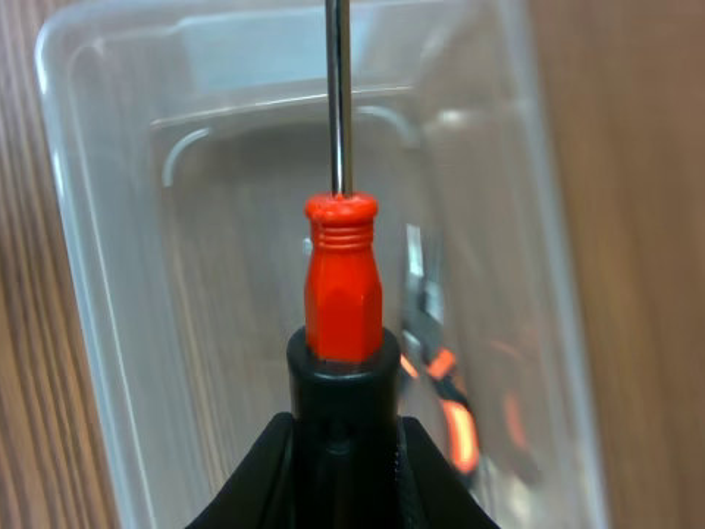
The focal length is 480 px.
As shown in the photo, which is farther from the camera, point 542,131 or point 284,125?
point 542,131

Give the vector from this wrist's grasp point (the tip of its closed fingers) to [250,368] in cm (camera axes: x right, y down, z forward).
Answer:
(-5.7, 2.5, 17.7)

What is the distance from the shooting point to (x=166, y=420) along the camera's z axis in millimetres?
264

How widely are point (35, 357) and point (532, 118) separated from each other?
1.061 ft

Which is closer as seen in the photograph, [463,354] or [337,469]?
[337,469]

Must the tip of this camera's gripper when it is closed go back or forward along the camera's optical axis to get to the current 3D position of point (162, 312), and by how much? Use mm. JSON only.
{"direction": "forward", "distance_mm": 169}

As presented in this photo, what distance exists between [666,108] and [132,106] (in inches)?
13.36

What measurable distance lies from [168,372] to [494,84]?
261 mm

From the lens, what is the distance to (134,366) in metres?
0.261

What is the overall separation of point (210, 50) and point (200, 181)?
0.247 feet

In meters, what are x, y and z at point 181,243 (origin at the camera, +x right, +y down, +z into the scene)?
(-0.096, -0.012, 0.266)

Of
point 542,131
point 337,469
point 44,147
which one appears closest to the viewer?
point 337,469

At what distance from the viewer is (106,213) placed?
259 mm

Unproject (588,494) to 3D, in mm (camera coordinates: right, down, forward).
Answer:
(153, 149, 309)

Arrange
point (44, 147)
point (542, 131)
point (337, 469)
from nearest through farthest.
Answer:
point (337, 469)
point (44, 147)
point (542, 131)

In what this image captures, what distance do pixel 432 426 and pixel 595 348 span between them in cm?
11.9

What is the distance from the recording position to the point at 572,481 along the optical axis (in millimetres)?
307

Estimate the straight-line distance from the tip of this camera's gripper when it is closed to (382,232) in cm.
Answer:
19.9

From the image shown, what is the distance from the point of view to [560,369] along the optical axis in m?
0.306

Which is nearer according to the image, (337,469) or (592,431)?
(337,469)

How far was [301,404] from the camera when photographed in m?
0.076

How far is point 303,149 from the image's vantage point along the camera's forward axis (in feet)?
0.911

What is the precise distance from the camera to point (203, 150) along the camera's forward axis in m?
0.268

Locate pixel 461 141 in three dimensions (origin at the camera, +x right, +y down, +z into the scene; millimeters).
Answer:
(68, -76, 295)

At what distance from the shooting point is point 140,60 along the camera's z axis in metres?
0.262

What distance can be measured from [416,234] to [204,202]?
12.5 cm

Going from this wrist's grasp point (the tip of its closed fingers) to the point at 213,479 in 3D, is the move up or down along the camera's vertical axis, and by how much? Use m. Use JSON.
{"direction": "down", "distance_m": 0.088}
